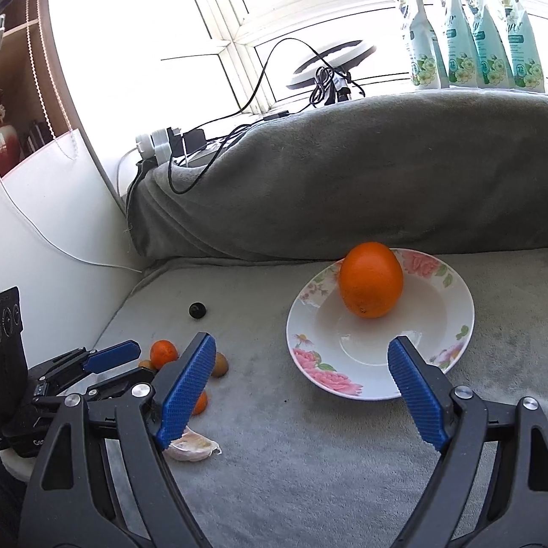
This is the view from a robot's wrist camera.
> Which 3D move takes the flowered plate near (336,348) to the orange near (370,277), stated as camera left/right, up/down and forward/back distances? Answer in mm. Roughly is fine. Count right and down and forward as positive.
[27, -69, -13]
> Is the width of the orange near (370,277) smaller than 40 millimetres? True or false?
false
